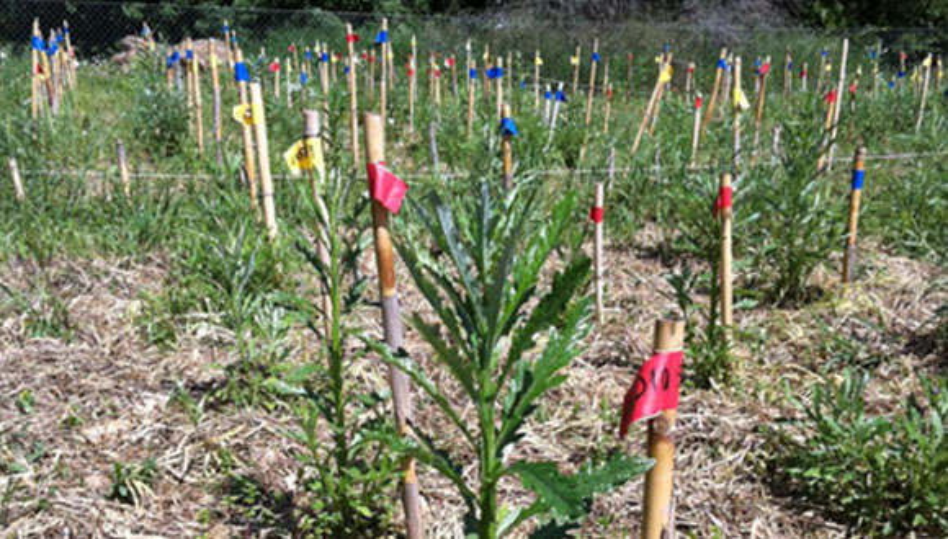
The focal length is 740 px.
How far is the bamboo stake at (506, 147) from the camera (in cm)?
312.9
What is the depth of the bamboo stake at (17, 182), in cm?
386.0
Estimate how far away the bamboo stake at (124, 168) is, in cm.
400.8
